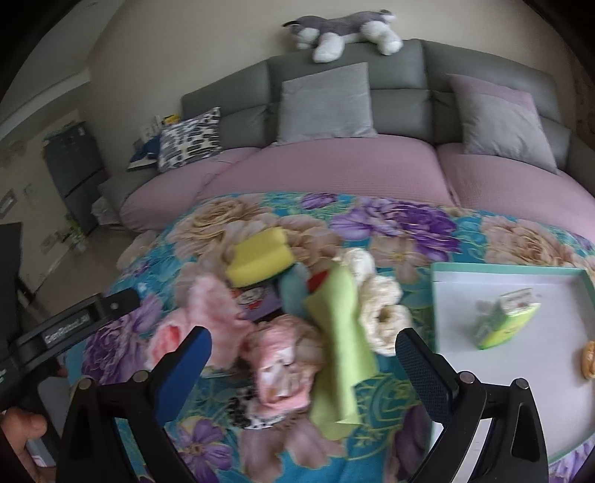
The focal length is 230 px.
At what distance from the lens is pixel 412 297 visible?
0.23m

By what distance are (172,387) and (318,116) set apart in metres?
0.91

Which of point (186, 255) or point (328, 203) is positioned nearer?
point (186, 255)

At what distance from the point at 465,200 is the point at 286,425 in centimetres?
52.1

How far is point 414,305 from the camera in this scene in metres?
0.23

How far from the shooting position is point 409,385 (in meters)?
0.17

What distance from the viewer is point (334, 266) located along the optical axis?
18.1 centimetres

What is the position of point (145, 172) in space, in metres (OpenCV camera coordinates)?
(-0.975, -0.566, 1.104)

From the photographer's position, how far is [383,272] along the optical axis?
0.885 feet

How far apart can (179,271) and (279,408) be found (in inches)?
11.70

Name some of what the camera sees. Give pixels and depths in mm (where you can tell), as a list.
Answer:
- bundled pink patterned cloth (285,362): 158 mm
- light green cloth (340,349): 148 mm
- green tissue pack (506,320)

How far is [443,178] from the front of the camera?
1.612 ft

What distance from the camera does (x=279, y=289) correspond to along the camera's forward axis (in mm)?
252

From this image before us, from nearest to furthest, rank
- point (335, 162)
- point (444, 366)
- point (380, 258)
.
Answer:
point (444, 366), point (380, 258), point (335, 162)

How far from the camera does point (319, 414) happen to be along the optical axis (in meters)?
0.17

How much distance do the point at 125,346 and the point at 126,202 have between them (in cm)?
115.8

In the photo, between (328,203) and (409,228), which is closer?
(409,228)

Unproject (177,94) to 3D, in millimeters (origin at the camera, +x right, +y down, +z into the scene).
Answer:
(-1024, -1391, 1294)
